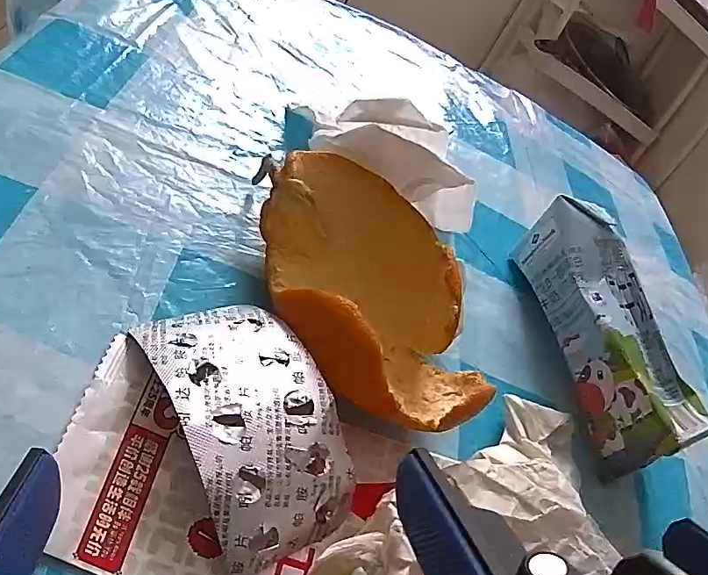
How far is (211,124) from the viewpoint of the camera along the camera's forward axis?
22.2cm

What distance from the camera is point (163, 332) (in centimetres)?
14.3

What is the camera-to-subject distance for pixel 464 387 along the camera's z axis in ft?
0.553

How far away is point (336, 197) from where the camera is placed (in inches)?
7.29

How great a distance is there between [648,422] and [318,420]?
135 mm

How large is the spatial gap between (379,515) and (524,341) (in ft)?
0.425

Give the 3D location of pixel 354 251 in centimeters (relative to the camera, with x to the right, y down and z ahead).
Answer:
(0.0, -1.2, 18.3)

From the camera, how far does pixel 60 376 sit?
0.417 ft

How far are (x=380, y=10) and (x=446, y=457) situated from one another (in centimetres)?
123.9

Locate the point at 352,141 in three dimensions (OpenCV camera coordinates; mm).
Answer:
(1, -52, 189)

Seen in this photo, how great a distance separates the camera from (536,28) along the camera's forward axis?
42.71 inches

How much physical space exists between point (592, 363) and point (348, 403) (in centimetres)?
11.2

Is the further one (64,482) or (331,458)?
(331,458)

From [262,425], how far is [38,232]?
96 millimetres

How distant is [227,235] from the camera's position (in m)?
0.187

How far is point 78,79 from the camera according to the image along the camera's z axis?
20.2cm

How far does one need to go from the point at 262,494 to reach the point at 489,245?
180 mm

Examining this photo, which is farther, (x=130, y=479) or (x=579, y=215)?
(x=579, y=215)

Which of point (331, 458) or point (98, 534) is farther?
point (331, 458)

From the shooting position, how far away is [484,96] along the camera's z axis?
0.383m

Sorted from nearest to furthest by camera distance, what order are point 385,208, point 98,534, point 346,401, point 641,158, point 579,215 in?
point 98,534 → point 346,401 → point 385,208 → point 579,215 → point 641,158

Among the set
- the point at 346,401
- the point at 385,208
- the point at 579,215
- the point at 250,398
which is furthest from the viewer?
the point at 579,215

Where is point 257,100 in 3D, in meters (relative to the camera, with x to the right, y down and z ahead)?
(-0.043, -0.091, 0.249)
